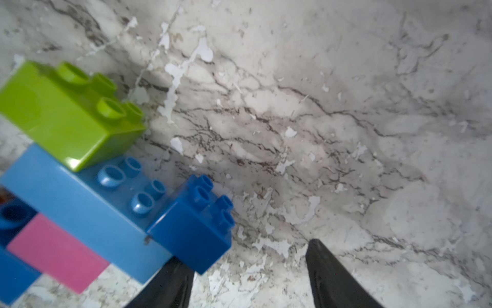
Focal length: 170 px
fingers-to-blue brick at (x=198, y=244) vertical offset, gripper frame (meters):
up 0.03
the blue brick at (x=198, y=244) lateral side vs the fingertips:
left
